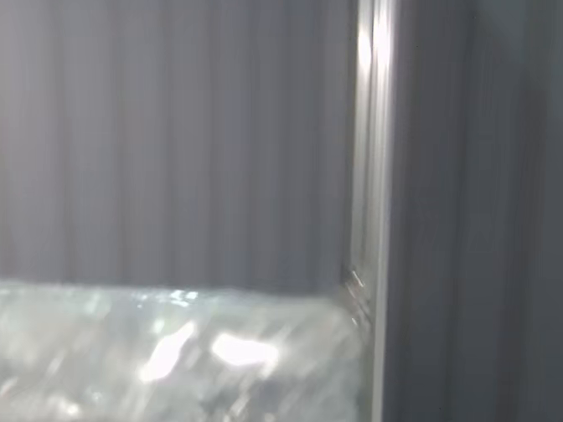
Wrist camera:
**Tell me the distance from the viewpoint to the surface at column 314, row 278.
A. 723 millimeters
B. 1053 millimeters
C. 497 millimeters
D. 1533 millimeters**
A

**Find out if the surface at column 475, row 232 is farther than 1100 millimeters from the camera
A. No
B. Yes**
A

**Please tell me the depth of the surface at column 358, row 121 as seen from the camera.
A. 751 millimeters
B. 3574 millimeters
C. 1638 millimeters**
A

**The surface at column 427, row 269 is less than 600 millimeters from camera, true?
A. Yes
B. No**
B

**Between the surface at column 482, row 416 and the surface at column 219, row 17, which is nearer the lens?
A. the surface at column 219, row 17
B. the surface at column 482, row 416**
A

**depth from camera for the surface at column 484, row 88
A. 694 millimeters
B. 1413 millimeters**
A

